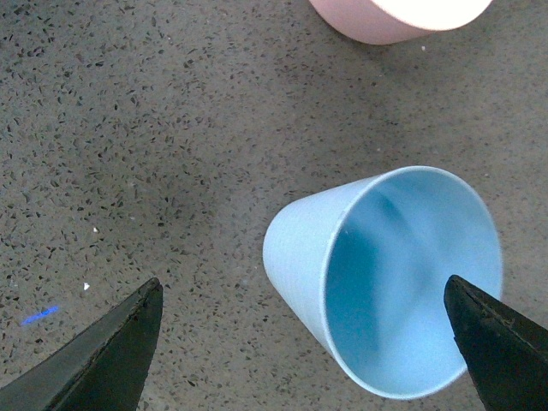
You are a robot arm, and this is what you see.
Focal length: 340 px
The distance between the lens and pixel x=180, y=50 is 16.2 centimetres.
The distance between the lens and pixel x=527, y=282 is 26.1 centimetres.
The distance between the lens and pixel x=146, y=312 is 8.7 centimetres.
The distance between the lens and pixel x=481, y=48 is 24.2 centimetres.
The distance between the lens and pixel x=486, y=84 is 24.4 centimetres.
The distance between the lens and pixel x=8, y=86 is 13.6 centimetres.
